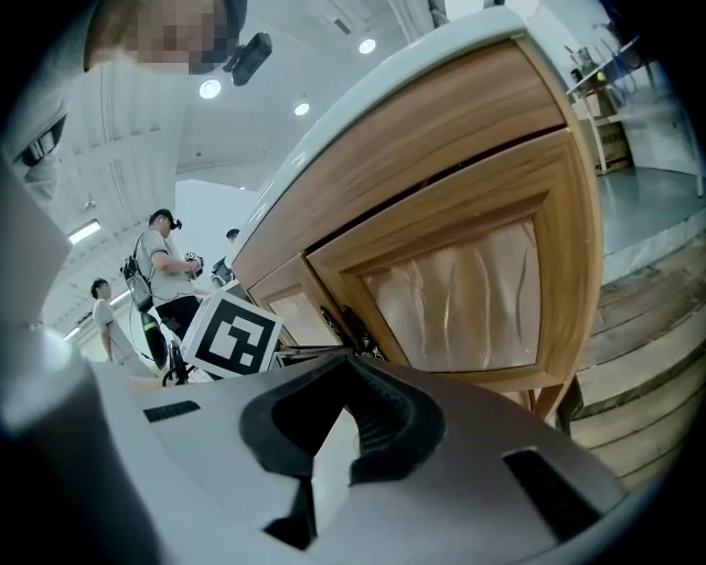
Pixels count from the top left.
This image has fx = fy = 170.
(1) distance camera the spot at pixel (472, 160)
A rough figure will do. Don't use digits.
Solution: Eighty-four millimetres.
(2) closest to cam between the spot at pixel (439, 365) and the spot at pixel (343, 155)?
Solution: The spot at pixel (343, 155).
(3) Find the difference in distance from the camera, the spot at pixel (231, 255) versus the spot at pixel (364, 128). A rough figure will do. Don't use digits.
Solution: Two hundred twenty-three millimetres.
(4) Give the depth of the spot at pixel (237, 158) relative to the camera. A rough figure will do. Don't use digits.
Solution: Four thousand sixty-eight millimetres.
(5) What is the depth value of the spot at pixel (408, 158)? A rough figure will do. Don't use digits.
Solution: One hundred four millimetres.
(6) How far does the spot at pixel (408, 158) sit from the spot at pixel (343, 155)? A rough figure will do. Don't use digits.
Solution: Fifty-five millimetres.
